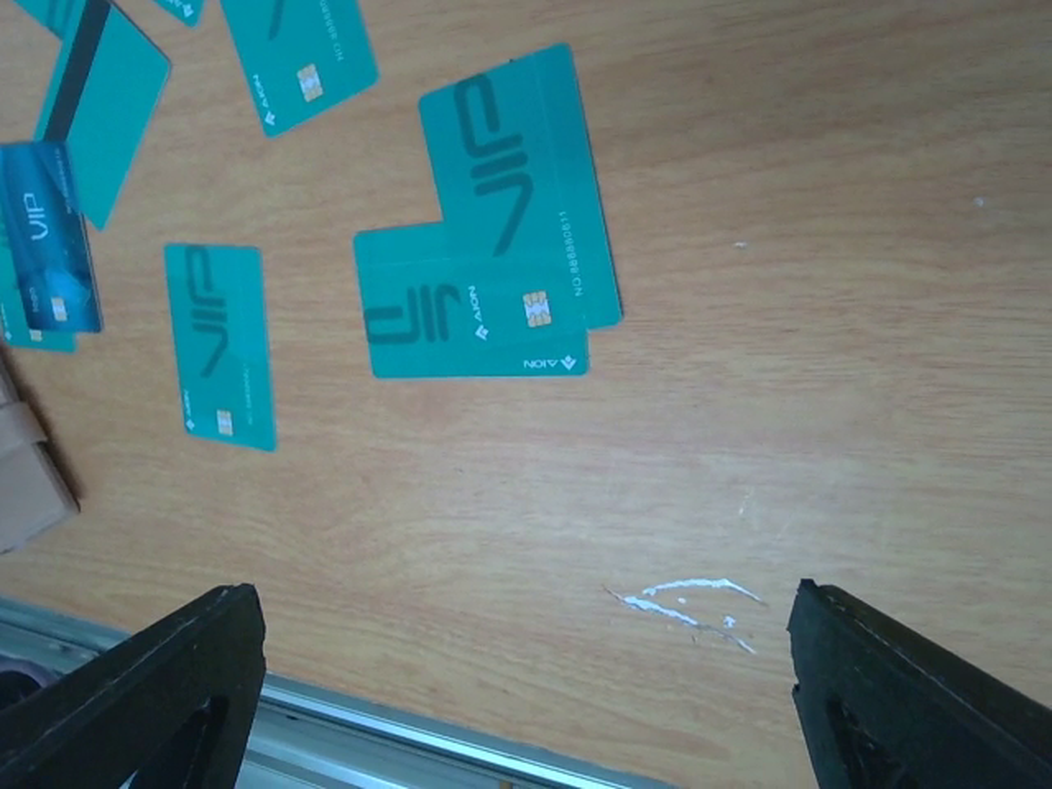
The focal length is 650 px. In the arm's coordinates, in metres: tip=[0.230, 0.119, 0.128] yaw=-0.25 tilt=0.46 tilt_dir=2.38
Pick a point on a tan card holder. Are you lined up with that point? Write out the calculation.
Tan card holder: pixel (38, 502)
Spot straight below the gripper: (678, 418)
Error right in the picture ≈ -0.325 m
Error up in the picture ≈ -0.080 m
Picture right, in the arm's axes = (cos(yaw), sin(yaw)) = (cos(-0.25), sin(-0.25)) = (0.969, -0.247)
Picture up, in the arm's axes = (-sin(yaw), cos(yaw)) = (0.247, 0.969)
Move = error right · picture right + error up · picture up = -0.325 · (0.969, -0.247) + (-0.080) · (0.247, 0.969) = (-0.335, 0.003) m
New position = tip + move = (0.230, 0.119) + (-0.335, 0.003) = (-0.105, 0.122) m
Distance to move = √((-0.335)² + 0.003²) = 0.335 m
Lined up (within 0.02 m)? 0.335 ≥ 0.02, so no
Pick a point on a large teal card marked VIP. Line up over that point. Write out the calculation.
Large teal card marked VIP: pixel (217, 296)
Spot straight below the gripper: (678, 418)
Error right in the picture ≈ -0.190 m
Error up in the picture ≈ 0.031 m
Picture right, in the arm's axes = (cos(yaw), sin(yaw)) = (cos(-0.25), sin(-0.25)) = (0.969, -0.247)
Picture up, in the arm's axes = (-sin(yaw), cos(yaw)) = (0.247, 0.969)
Move = error right · picture right + error up · picture up = -0.190 · (0.969, -0.247) + 0.031 · (0.247, 0.969) = (-0.176, 0.077) m
New position = tip + move = (0.230, 0.119) + (-0.176, 0.077) = (0.054, 0.196) m
Distance to move = √((-0.176)² + 0.077²) = 0.192 m
Lined up before the move (within 0.02 m)? 0.192 ≥ 0.02, so no
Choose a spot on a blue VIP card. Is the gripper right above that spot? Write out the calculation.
Blue VIP card: pixel (45, 234)
Spot straight below the gripper: (678, 418)
Error right in the picture ≈ -0.294 m
Error up in the picture ≈ 0.057 m
Picture right, in the arm's axes = (cos(yaw), sin(yaw)) = (cos(-0.25), sin(-0.25)) = (0.969, -0.247)
Picture up, in the arm's axes = (-sin(yaw), cos(yaw)) = (0.247, 0.969)
Move = error right · picture right + error up · picture up = -0.294 · (0.969, -0.247) + 0.057 · (0.247, 0.969) = (-0.271, 0.128) m
New position = tip + move = (0.230, 0.119) + (-0.271, 0.128) = (-0.041, 0.247) m
Distance to move = √((-0.271)² + 0.128²) = 0.300 m
Lined up (within 0.02 m)? 0.300 ≥ 0.02, so no
